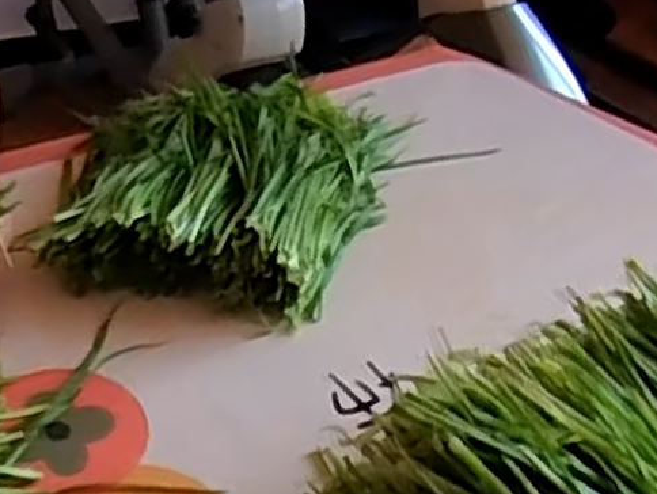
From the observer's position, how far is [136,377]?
0.589 meters

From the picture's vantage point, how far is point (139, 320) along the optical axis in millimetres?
629

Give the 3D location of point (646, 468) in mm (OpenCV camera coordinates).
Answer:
(130, 91, 441)

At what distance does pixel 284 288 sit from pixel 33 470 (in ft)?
0.651

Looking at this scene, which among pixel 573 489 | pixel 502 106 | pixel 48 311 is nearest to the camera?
pixel 573 489

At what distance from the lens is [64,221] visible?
62.8 centimetres

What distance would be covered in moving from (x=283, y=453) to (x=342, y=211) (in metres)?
0.220

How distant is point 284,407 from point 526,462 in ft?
0.605

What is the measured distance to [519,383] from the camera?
47.0 cm

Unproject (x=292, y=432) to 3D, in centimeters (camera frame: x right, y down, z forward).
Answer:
(-2.0, 10.0, 56.0)

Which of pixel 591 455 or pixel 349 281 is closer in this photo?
pixel 591 455

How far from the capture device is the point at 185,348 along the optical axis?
2.015 ft

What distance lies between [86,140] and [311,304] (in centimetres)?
28.6

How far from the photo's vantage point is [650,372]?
1.694 ft

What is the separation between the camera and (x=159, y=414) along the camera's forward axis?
0.569m

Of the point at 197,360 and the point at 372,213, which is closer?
the point at 197,360

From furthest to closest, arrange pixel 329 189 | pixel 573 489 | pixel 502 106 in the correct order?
pixel 502 106 → pixel 329 189 → pixel 573 489

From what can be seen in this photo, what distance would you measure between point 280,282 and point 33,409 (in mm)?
173

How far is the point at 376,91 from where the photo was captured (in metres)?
0.992

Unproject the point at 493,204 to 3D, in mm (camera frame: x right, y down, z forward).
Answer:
(128, -34, 817)

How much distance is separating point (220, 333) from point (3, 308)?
0.450 feet

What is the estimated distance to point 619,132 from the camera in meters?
0.920

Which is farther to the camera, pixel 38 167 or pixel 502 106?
pixel 502 106
